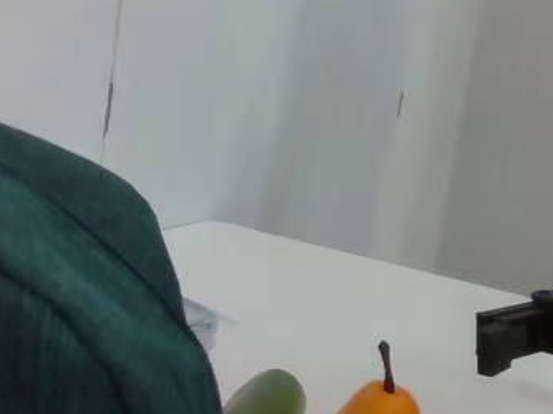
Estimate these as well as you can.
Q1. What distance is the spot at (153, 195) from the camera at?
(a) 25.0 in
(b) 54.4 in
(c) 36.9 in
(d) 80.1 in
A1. c

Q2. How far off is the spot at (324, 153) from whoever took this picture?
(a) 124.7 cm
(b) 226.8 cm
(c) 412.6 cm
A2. a

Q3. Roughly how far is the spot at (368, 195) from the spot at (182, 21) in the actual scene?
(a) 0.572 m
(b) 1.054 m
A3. a

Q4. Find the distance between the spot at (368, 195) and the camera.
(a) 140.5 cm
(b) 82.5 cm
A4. a

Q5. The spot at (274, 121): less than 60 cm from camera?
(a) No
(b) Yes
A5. a

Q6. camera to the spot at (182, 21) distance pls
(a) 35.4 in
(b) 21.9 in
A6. a

